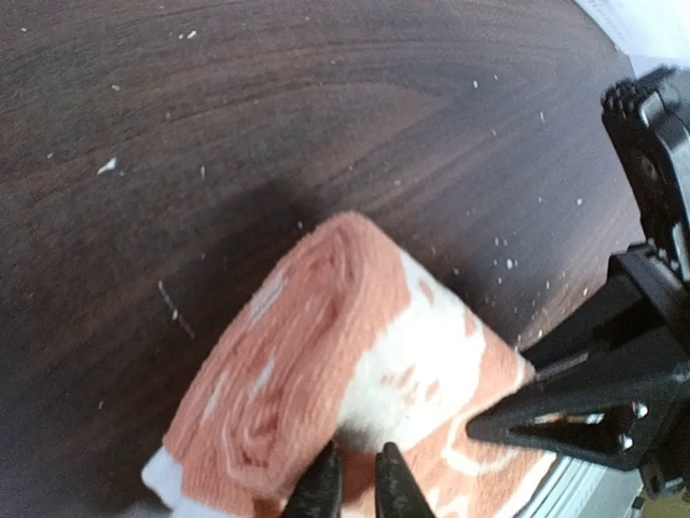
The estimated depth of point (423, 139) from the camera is 5 in.
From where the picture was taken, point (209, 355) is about 4 in away.
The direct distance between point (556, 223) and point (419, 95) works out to 5 in.
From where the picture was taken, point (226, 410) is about 3 in away.
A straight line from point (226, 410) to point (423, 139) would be 5 in long.
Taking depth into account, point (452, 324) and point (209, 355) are 3 in apart.
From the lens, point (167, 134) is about 3 in away.
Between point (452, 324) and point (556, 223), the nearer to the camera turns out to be point (452, 324).
